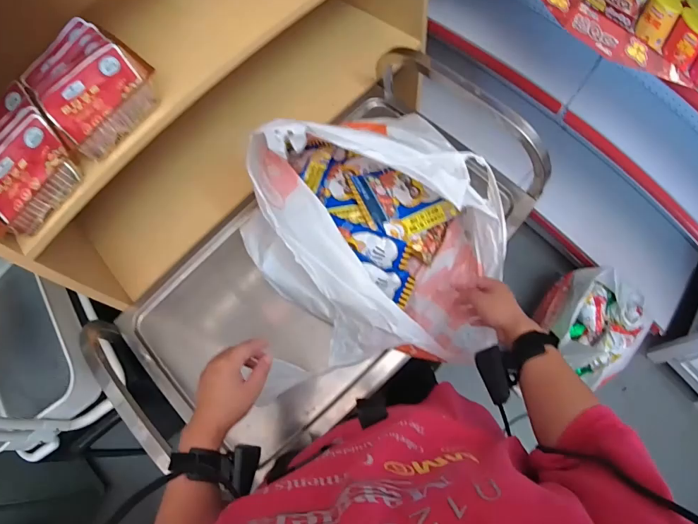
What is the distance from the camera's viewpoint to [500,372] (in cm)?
48.6

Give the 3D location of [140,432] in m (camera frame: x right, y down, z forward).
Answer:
(-0.285, 0.248, 0.529)

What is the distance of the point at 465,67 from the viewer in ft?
4.09

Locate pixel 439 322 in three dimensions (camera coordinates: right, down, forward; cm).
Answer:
(14.4, 9.7, 67.5)

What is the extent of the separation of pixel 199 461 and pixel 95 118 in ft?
1.38

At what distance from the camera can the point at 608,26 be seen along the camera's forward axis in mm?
643

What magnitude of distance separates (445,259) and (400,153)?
0.735ft

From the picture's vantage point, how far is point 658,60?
1.991 feet

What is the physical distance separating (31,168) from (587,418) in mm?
675

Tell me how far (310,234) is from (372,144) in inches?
6.16

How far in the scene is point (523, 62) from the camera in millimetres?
968

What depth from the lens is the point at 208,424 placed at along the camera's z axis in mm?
423

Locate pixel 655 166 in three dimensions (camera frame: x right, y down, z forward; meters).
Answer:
(0.870, -0.238, 0.972)

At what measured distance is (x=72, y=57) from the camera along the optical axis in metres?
0.47

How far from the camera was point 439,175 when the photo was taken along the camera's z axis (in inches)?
22.12

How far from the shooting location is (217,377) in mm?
442
